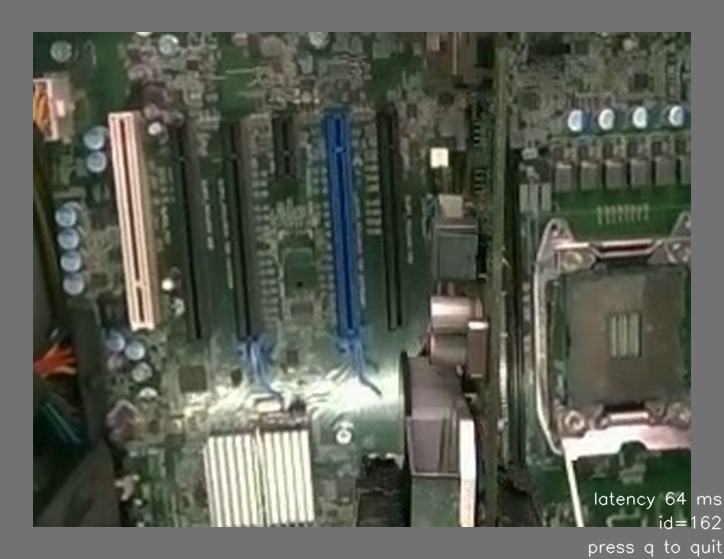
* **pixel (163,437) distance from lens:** 36.4 cm.
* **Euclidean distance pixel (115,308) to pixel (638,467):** 23.1 cm.
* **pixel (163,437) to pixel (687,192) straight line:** 24.2 cm.
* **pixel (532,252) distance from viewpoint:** 34.8 cm.
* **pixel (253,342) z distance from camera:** 35.5 cm.
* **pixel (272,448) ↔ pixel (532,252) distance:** 13.7 cm.
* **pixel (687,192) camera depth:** 34.3 cm.
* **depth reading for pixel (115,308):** 34.9 cm.
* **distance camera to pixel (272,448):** 36.4 cm.
